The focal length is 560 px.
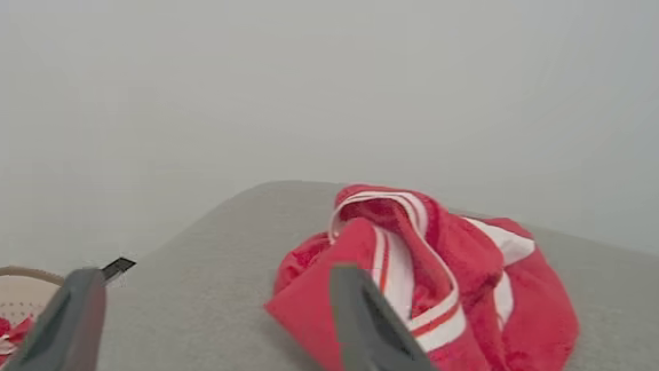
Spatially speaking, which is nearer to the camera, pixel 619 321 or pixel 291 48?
pixel 619 321

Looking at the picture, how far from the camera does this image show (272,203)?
489 millimetres

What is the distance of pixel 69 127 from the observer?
0.757 meters

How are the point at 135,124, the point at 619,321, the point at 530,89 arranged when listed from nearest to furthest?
1. the point at 619,321
2. the point at 530,89
3. the point at 135,124

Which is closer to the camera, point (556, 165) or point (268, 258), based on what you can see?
point (268, 258)

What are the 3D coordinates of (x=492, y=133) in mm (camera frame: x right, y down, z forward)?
(174, -57, 658)

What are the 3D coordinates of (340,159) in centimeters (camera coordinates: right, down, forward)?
(1.1, -3.2, 71.9)

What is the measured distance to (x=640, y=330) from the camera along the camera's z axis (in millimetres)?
361

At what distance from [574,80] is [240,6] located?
14.89 inches

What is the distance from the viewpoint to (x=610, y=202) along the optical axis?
0.649 m

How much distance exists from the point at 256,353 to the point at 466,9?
442mm

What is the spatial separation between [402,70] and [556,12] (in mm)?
158

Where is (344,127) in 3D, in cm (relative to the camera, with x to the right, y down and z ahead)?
(1.6, -7.0, 70.3)

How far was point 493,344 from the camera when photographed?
1.024 ft

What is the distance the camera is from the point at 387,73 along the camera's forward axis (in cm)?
66.5

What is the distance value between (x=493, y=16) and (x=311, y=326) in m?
0.438

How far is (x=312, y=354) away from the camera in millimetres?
299

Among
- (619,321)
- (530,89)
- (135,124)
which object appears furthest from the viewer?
(135,124)

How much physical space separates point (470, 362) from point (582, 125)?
440mm

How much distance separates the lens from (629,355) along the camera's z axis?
1.112 ft

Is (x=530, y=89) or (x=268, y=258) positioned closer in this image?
(x=268, y=258)

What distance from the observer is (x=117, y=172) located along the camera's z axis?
86.2 centimetres

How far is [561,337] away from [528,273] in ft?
0.178
